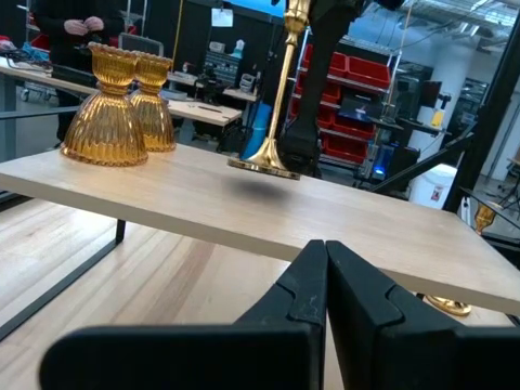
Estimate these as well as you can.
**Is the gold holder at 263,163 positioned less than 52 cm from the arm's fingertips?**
yes

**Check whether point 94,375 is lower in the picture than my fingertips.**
yes

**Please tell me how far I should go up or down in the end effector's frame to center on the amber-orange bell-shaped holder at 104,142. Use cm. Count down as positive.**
-0.1

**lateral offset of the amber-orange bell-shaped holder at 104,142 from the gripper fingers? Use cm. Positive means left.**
16.6

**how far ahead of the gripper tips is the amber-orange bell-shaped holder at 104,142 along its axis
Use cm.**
18.7

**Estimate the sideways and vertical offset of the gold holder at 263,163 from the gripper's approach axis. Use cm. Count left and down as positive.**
(4.0, 2.8)

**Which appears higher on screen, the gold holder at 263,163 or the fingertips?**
the gold holder at 263,163

